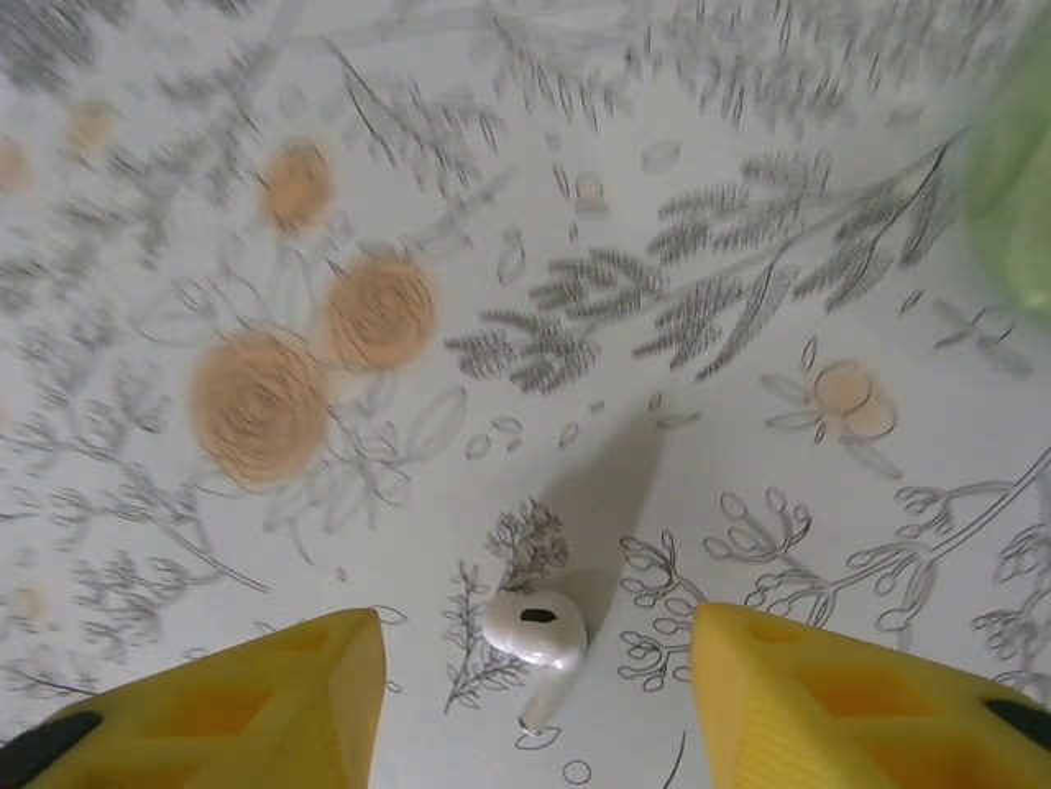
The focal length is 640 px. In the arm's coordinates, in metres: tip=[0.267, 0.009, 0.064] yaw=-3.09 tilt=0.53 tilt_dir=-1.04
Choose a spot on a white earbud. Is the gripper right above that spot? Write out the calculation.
White earbud: at (537, 628)
Going straight down, the gripper lands at: (595, 559)
Offset right in the picture: about -0.011 m
Offset up in the picture: about -0.011 m
Picture right, in the arm's axes = (cos(yaw), sin(yaw)) = (cos(-3.09), sin(-3.09)) = (-0.999, -0.052)
Picture up, in the arm's axes = (-sin(yaw), cos(yaw)) = (0.052, -0.999)
Move = offset right * picture right + offset up * picture up = -0.011 * (-0.999, -0.052) + (-0.011) * (0.052, -0.999) = (0.010, 0.012) m
Target = tip + move = (0.267, 0.009) + (0.010, 0.012) = (0.277, 0.021) m
Distance to move = sqrt(0.010^2 + 0.012^2) = 0.016 m
Lined up (within 0.02 m)? 0.016 < 0.02, so yes
